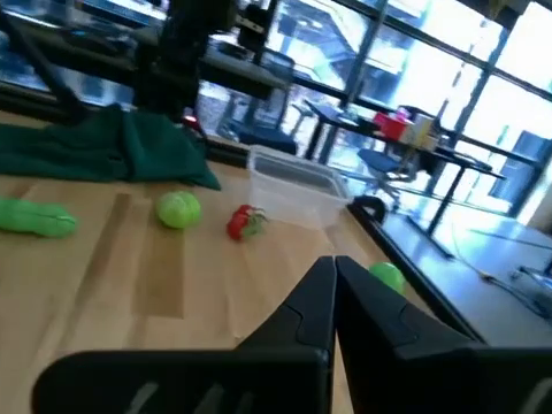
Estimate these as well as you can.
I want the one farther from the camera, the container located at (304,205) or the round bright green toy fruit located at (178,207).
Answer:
the container
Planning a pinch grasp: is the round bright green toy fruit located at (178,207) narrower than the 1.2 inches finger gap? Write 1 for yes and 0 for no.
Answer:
0
